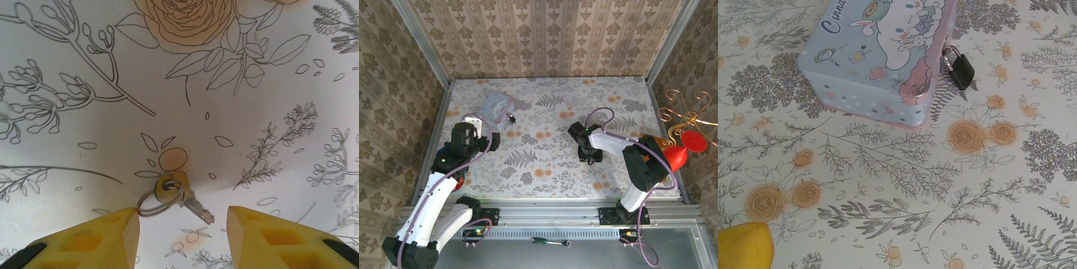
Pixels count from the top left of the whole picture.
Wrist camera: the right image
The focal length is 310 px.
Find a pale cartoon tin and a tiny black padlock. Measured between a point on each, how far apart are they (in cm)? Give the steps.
Pale cartoon tin: at (877, 35), depth ≈ 30.6 cm
Tiny black padlock: at (961, 70), depth ≈ 35.3 cm
Difference across the image ≈ 9.3 cm
Depth difference = 35.3 - 30.6 = 4.7 cm
Distance = √(difference across the image² + depth difference²) = √(9.3² + 4.7²) = 10.4 cm
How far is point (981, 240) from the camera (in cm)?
28.9
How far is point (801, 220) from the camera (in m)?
0.298
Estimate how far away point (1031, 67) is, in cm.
38.1
